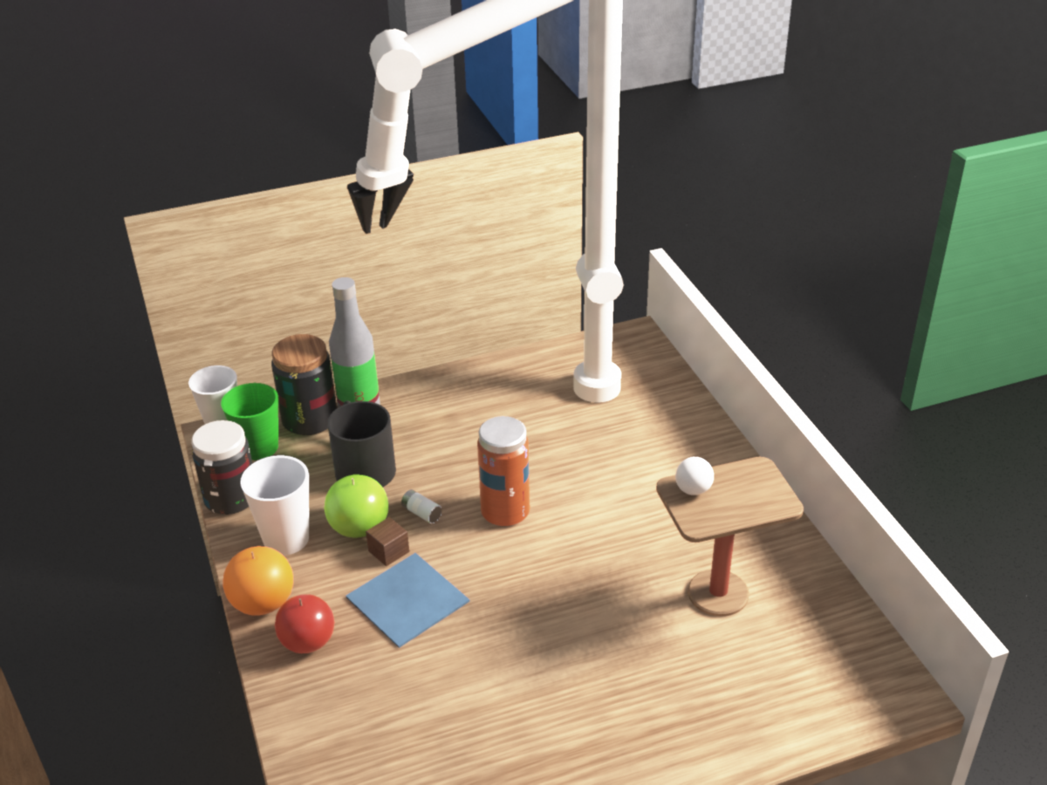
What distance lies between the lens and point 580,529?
5.348 feet

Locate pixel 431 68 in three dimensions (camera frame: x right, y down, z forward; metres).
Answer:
(-0.254, -0.893, 3.477)

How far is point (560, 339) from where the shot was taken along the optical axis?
1.957 metres

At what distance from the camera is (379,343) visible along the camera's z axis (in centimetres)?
227.1

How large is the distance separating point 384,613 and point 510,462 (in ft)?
0.784

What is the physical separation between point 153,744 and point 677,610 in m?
1.151

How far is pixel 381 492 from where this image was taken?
160.6cm

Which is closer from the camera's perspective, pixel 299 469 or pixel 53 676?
pixel 299 469

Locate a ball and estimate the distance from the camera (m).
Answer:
(694, 475), 1.409 m

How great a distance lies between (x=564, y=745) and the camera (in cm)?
137.0

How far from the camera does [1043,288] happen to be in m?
2.808

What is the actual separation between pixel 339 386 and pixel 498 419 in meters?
0.281

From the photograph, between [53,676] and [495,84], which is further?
[495,84]

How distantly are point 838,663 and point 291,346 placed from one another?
2.727 feet

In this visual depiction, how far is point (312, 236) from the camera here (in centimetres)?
209.6

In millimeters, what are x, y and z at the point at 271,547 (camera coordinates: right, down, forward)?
(-319, 196, 1597)

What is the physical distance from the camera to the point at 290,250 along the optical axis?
2097 millimetres

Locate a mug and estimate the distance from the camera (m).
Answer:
[364, 452], 1.649 m

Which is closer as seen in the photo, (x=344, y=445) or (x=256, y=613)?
(x=256, y=613)
